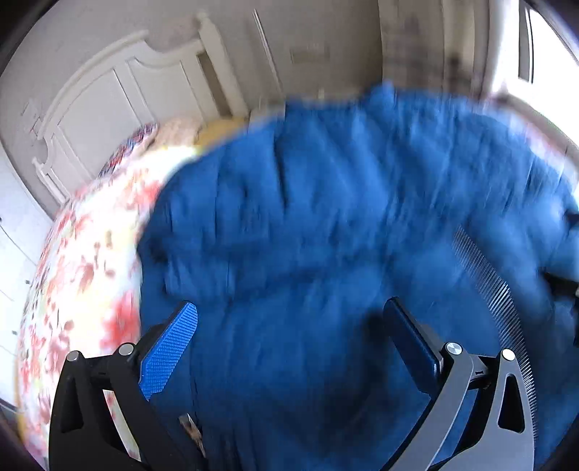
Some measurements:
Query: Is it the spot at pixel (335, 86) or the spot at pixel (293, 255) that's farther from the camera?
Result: The spot at pixel (335, 86) is the more distant one.
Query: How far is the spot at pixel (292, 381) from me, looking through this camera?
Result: It's 9.9 cm away.
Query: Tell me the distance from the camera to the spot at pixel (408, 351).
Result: Around 7.9 cm.
